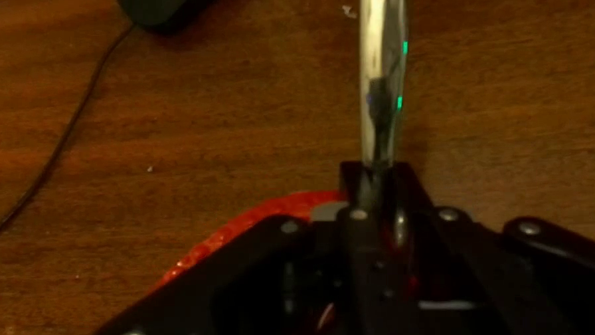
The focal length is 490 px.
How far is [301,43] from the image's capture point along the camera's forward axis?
10.09 inches

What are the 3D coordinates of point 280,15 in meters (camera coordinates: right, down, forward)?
(-0.009, -0.084, 0.266)

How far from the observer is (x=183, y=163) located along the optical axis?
0.829 feet

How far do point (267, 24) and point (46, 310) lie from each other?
188mm

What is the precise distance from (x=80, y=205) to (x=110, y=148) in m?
0.035

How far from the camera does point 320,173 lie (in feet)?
0.757

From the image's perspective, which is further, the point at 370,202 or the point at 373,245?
the point at 370,202

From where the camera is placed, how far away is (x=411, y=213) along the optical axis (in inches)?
5.47

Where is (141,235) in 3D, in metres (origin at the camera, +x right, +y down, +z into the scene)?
(-0.079, 0.034, 0.246)

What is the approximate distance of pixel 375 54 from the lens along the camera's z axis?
141mm

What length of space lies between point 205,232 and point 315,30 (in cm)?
12.0

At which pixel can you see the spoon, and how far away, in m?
[384,28], 0.137 m

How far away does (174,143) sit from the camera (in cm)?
25.7

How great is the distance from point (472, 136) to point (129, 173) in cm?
17.3

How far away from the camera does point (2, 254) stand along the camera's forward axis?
10.44 inches

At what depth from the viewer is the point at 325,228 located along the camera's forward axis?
5.14 inches

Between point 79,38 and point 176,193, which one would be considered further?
point 79,38

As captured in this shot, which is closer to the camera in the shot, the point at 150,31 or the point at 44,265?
the point at 44,265
